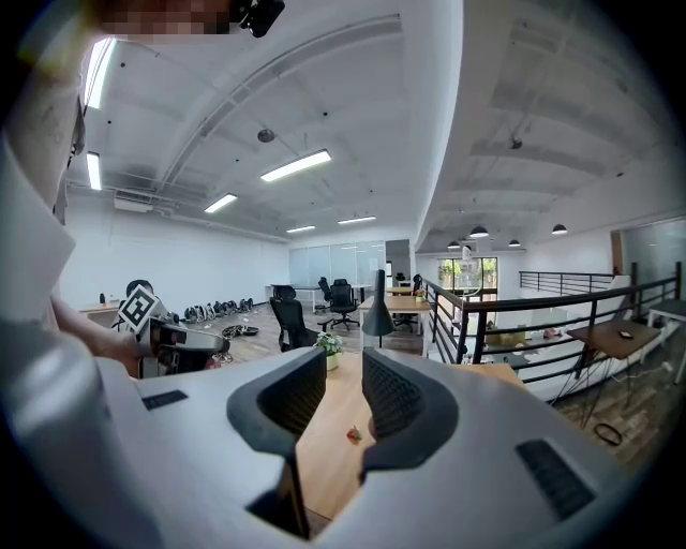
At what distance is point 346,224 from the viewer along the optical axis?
588.7 centimetres

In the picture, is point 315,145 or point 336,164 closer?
point 315,145

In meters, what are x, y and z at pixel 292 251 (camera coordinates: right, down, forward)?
(-2.190, -0.781, 6.491)

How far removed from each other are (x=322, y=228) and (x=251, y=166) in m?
3.522

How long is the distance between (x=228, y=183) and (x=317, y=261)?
395.8 cm

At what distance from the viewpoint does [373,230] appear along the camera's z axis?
5.648 m

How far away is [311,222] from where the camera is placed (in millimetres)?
6204

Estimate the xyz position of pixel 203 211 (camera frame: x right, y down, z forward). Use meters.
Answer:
(-4.011, -1.657, 3.540)

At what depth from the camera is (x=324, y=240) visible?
20.207ft

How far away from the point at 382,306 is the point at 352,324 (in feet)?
10.646

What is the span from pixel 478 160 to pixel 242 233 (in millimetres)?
7044

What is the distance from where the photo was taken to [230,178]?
3142 millimetres

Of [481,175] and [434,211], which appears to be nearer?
[434,211]

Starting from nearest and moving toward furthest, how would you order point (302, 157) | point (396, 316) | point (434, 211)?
point (302, 157), point (434, 211), point (396, 316)

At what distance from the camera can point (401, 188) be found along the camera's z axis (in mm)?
4158

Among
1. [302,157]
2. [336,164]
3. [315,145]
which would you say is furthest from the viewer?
[336,164]

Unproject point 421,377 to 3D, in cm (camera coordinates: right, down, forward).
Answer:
(3.6, 5.0, 6.2)

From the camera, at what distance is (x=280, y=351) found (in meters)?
2.397

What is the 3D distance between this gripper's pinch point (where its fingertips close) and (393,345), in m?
2.806

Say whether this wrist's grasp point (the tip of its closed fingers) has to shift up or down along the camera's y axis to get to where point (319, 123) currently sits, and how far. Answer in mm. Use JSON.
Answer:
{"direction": "up", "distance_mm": 2408}

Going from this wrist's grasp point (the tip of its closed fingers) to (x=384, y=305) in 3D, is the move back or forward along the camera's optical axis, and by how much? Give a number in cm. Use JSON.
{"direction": "forward", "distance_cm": 57.5}

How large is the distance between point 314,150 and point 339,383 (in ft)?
11.711

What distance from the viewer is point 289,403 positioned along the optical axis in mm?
65

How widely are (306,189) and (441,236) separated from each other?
5135 mm

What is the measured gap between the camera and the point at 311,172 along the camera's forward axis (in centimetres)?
342.5

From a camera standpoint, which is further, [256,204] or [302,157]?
[256,204]

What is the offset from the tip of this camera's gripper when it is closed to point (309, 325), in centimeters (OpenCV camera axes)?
(-82.5, 125.0, 351.5)
